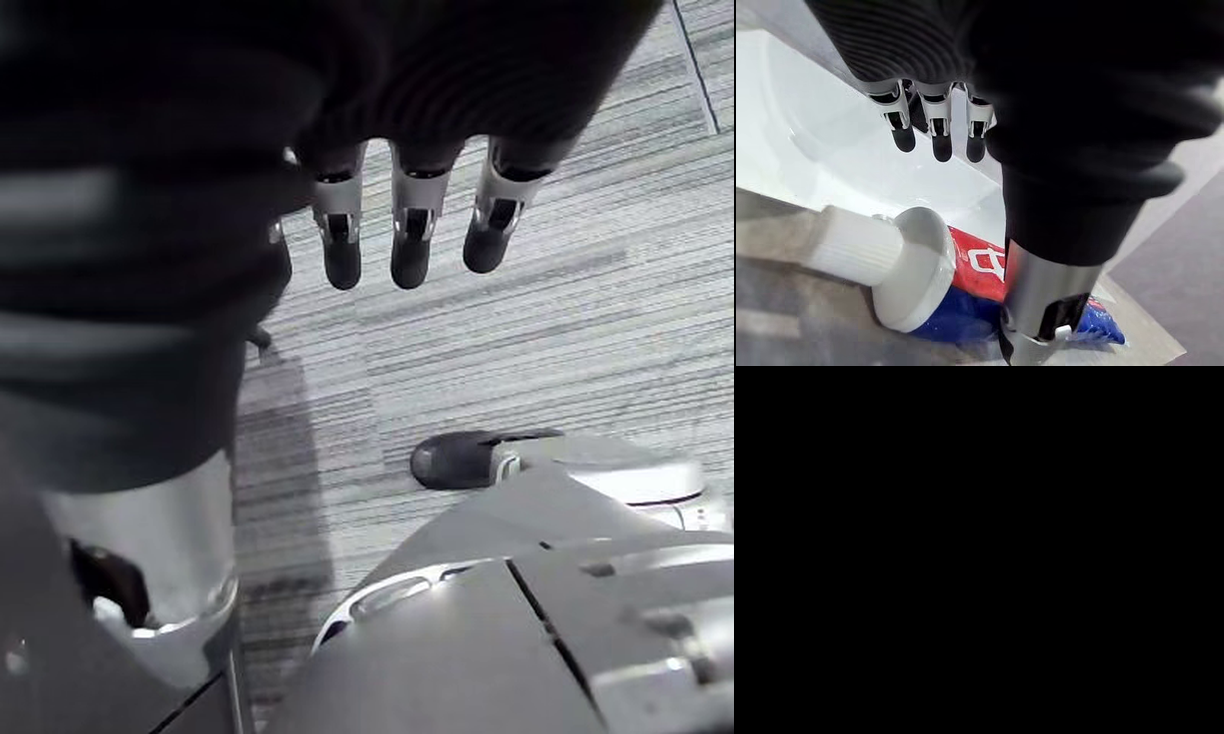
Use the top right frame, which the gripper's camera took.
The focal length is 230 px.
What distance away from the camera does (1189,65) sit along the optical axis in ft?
0.142

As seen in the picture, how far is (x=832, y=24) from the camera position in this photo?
0.066m

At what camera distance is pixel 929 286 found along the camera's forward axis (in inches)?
3.31

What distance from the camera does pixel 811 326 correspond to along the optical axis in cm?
8.3

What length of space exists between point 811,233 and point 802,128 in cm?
25.8

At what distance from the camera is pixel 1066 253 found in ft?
0.227

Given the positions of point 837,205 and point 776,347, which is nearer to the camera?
point 776,347

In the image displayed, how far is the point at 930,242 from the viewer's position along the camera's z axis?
0.315 ft

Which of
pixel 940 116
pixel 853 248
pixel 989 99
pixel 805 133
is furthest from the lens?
pixel 805 133

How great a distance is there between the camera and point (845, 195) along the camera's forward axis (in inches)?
12.91

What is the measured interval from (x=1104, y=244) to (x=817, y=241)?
9.8 centimetres

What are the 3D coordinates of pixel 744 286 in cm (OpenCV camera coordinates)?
(-8.7, 3.5, 8.0)

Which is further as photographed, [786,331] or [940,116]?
[940,116]

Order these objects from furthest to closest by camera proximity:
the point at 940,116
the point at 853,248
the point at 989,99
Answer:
the point at 940,116
the point at 853,248
the point at 989,99

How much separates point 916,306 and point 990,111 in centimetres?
11.7

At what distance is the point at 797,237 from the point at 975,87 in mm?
109

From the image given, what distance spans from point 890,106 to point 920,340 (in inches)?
4.88

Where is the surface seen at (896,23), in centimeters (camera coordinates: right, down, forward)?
(-2.4, -4.3, 6.1)

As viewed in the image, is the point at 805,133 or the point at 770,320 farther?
the point at 805,133

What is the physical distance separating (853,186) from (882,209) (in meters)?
0.057

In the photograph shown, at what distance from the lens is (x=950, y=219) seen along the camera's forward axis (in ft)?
1.471

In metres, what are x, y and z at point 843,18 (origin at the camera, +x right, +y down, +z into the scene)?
(-0.039, -0.046, 0.062)

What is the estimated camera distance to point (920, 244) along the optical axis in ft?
0.314
